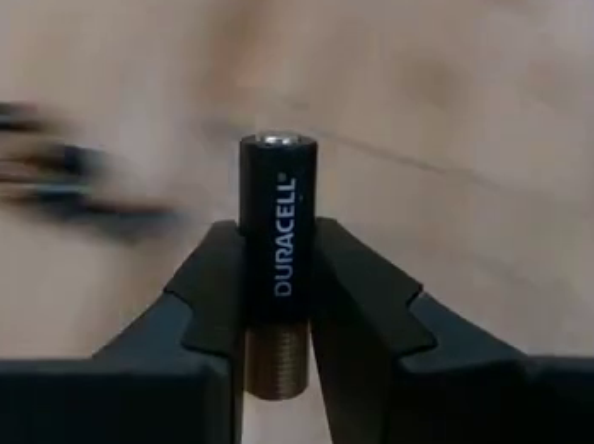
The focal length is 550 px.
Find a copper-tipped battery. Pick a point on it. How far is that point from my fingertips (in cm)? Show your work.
Where the fingertips would meet: pixel (283, 250), depth ≈ 11.0 cm
Copper-tipped battery: pixel (279, 155), depth ≈ 8.8 cm
Ahead = object depth - fingertip depth = 8.8 - 11.0 = -2.2 cm
Right of the fingertips ≈ -0.2 cm
Down from the fingertips ≈ -1.9 cm
Total distance = sqrt(ahead^2 + right^2 + down^2) = sqrt((-2.2)^2 + (-0.2)^2 + (-1.9)^2) = 2.9 cm
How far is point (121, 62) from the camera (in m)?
0.308
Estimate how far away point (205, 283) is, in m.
0.076
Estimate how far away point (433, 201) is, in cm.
35.0
